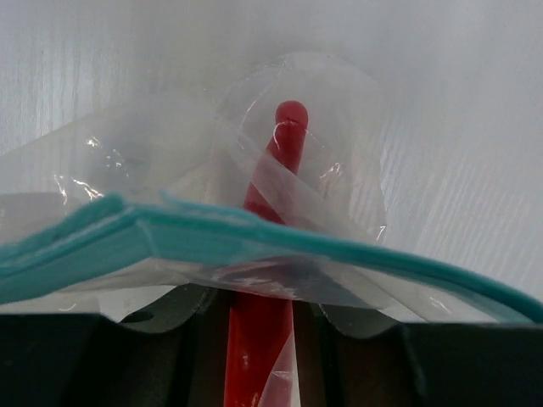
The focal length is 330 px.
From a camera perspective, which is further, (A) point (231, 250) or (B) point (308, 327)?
(A) point (231, 250)

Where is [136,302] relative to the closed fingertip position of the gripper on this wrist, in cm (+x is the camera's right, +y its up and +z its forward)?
(-6.0, -2.5, 0.6)

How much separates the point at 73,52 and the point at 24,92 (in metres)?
0.026

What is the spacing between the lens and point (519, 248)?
152 millimetres

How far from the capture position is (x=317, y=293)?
0.298ft

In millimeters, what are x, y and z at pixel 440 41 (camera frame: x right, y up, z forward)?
(65, 63, 126)

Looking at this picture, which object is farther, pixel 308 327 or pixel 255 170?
pixel 255 170

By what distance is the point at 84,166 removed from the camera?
0.138m

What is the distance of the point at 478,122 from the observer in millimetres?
135

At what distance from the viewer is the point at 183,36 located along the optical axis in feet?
0.409

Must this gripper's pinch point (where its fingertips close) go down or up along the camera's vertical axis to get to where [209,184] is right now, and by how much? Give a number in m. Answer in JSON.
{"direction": "up", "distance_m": 0.029}

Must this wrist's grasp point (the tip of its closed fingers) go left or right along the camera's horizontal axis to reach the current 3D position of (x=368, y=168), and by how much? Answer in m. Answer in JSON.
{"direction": "right", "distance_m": 0.045}

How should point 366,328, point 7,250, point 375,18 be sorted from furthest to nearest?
point 7,250
point 375,18
point 366,328

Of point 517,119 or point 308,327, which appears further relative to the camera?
point 517,119

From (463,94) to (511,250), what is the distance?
7.6 cm

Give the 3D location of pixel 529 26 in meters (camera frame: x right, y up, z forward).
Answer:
(0.097, 0.068, 0.124)

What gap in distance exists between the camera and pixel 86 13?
122mm

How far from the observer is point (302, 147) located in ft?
0.433

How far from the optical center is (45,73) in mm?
128

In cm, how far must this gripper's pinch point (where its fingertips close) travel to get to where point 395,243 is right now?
6.0

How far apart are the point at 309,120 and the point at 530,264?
125 mm

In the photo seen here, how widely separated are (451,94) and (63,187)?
0.165 metres

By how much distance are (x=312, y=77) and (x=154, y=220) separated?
0.088 m

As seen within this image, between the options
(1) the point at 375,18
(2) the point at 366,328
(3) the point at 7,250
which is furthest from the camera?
(3) the point at 7,250

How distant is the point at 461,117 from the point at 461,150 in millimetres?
14

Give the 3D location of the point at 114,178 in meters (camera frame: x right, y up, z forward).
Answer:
(-0.066, 0.012, 0.139)

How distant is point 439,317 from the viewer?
16.0cm
